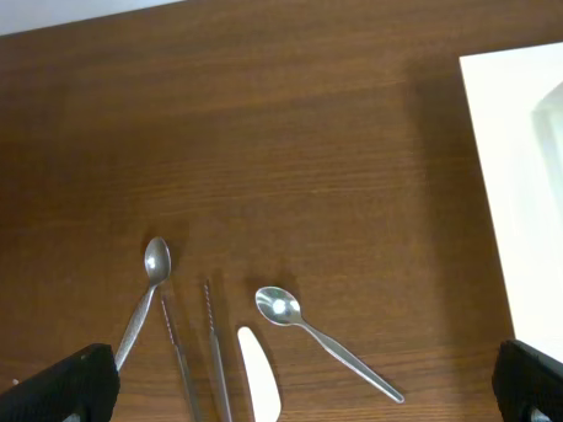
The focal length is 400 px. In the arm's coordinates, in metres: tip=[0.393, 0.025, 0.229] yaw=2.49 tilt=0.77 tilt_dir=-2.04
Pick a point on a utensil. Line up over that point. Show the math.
Utensil: pixel (275, 302)
Going straight down, the gripper lands at: (357, 351)
Gap right in the image ≈ -0.066 m
Gap up in the image ≈ 0.038 m
Image right, in the arm's axes = (cos(yaw), sin(yaw)) = (cos(2.49), sin(2.49)) = (-0.795, 0.606)
Image up, in the arm's axes = (-sin(yaw), cos(yaw)) = (-0.606, -0.795)
Move = gap right × image right + gap up × image up = -0.066 × (-0.795, 0.606) + 0.038 × (-0.606, -0.795) = (0.029, -0.070) m
Target = tip + move = (0.393, 0.025) + (0.029, -0.070) = (0.422, -0.045) m
Length of the move = √(0.029² + (-0.070)²) = 0.076 m
Lined up already (within 0.02 m)? 0.076 ≥ 0.02, so no
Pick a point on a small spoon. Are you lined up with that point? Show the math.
Small spoon: pixel (155, 256)
Going straight down, the gripper lands at: (357, 351)
Gap right in the image ≈ -0.175 m
Gap up in the image ≈ 0.078 m
Image right, in the arm's axes = (cos(yaw), sin(yaw)) = (cos(2.49), sin(2.49)) = (-0.795, 0.606)
Image up, in the arm's axes = (-sin(yaw), cos(yaw)) = (-0.606, -0.795)
Move = gap right × image right + gap up × image up = -0.175 × (-0.795, 0.606) + 0.078 × (-0.606, -0.795) = (0.092, -0.168) m
Target = tip + move = (0.393, 0.025) + (0.092, -0.168) = (0.485, -0.143) m
Length of the move = √(0.092² + (-0.168)²) = 0.192 m
Lined up (within 0.02 m)? 0.192 ≥ 0.02, so no
